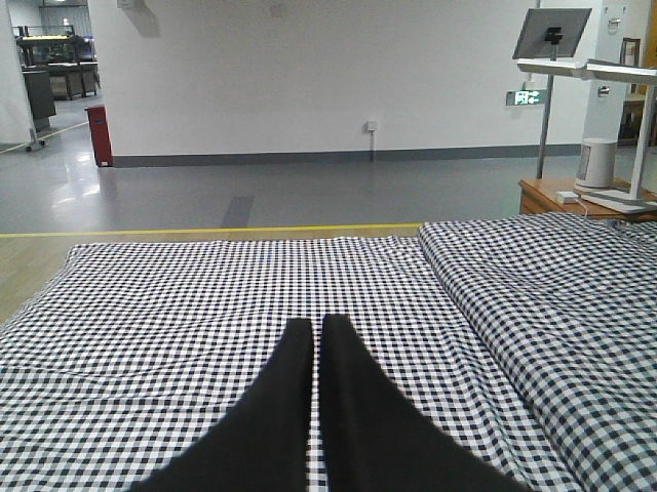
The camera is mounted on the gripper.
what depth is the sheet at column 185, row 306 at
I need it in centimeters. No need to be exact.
113
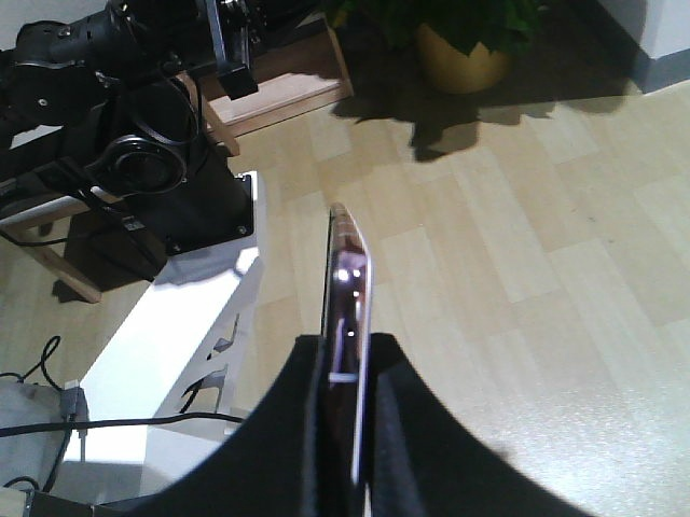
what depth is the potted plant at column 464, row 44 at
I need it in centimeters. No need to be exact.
129
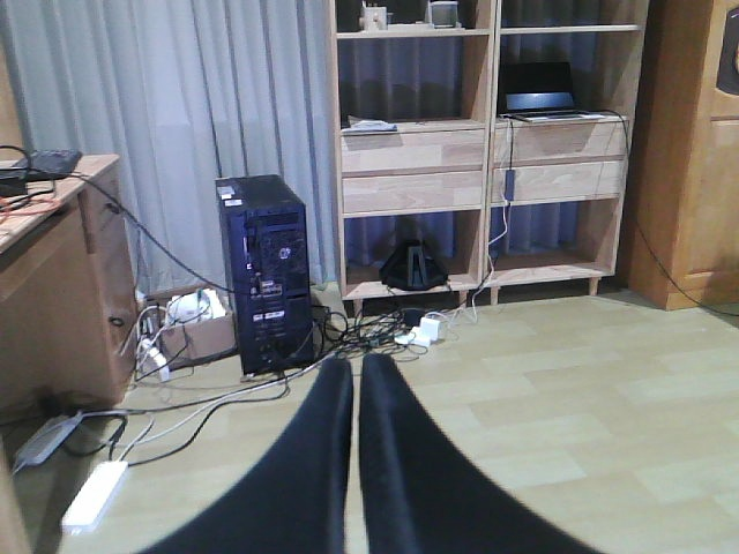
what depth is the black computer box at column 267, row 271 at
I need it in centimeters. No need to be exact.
186
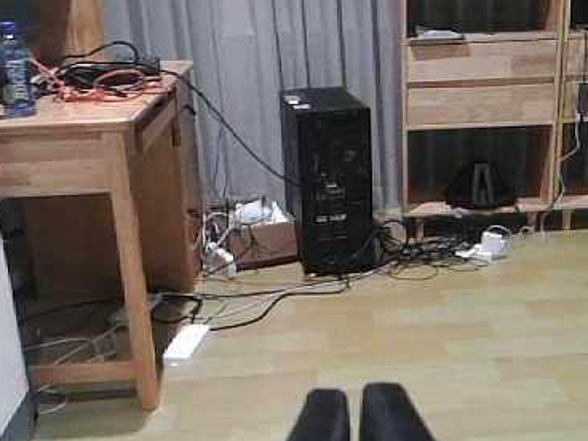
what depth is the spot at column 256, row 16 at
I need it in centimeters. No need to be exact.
323
